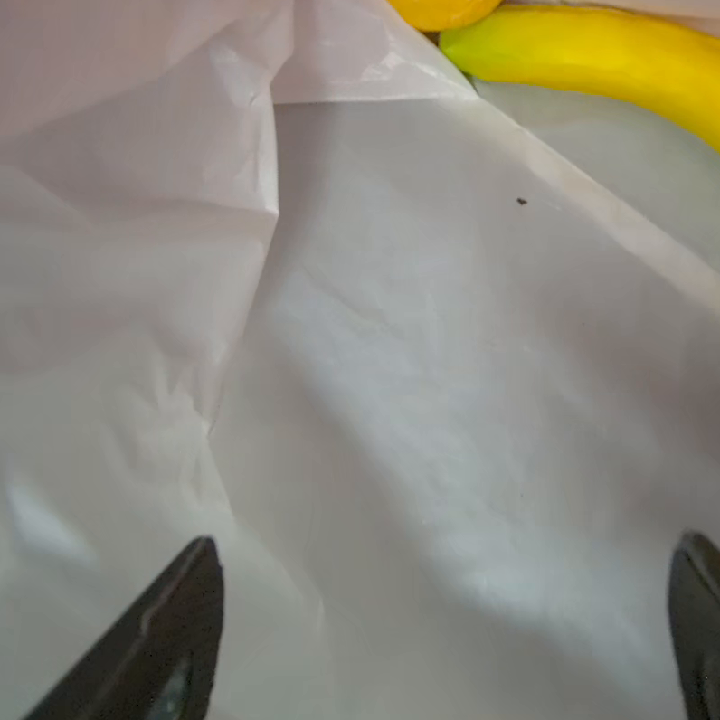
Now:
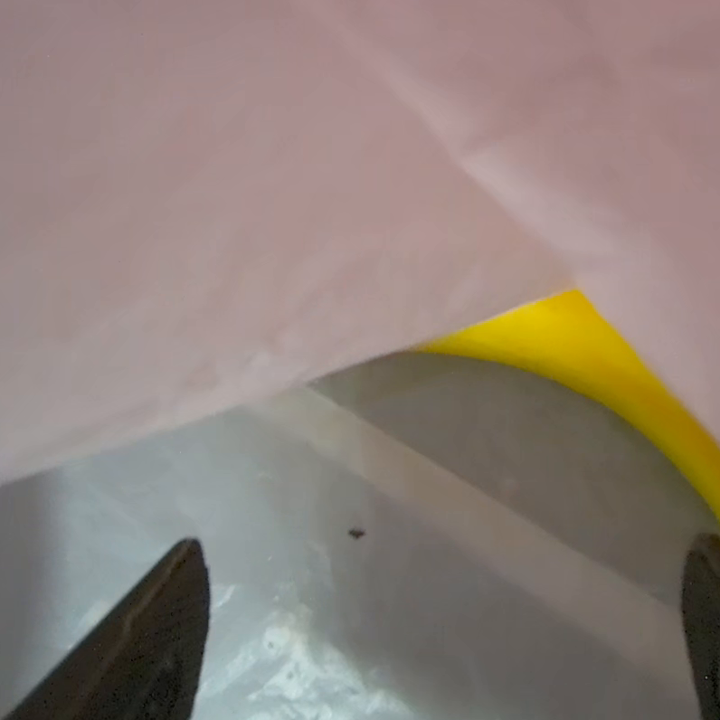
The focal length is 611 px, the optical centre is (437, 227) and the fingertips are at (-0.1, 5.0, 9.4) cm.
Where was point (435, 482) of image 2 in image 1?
[578, 179]
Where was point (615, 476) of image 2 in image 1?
[703, 197]
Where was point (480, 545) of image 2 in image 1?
[602, 221]
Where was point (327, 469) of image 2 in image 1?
[507, 161]
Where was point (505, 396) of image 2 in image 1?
[634, 138]
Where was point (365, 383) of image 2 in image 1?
[540, 115]
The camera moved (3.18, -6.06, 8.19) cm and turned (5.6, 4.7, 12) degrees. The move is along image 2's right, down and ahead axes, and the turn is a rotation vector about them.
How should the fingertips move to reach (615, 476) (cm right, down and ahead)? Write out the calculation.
Same point in image 1: (703, 197)
Lens distortion: small
Corrected for the turn = (703, 197) rotated by (-5.6, -4.7, -12) degrees = (639, 209)
Shift in y = 209 - 476 = -267 px
Pixels from centre = 209 - 227 = -18 px
Depth = (focal length * move down - pixels from centre * move ahead) / shift = (611 * (-6.06) - (-18) * 8.19) / (-267) = (-3702.66 - (-147.42)) / (-267) = -3555.24 / (-267) = 13.3 cm
Right of the camera: about 3.9 cm
Down from the camera: about 5.1 cm
From the fingertips = (right, down, depth) - fingertips = (3.9, 5.1, 13.3) - (-0.1, 5.0, 9.4) = (4.0, 0.1, 3.9) cm
Between the fingers? no
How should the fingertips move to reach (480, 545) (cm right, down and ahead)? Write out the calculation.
Same point in image 1: (602, 221)
Lens distortion: small
Corrected for the turn = (602, 221) rotated by (-5.6, -4.7, -12) degrees = (551, 252)
Shift in y = 252 - 545 = -293 px
Pixels from centre = 252 - 227 = 25 px
Depth = (focal length * move down - pixels from centre * move ahead) / shift = (611 * (-6.06) - 25 * 8.19) / (-293) = (-3702.66 - 204.75) / (-293) = -3907.41 / (-293) = 13.3 cm
Right of the camera: about 0.9 cm
Down from the camera: about 6.5 cm
From the fingertips = (right, down, depth) - fingertips = (0.9, 6.5, 13.3) - (-0.1, 5.0, 9.4) = (1.0, 1.5, 3.9) cm
Between the fingers? no
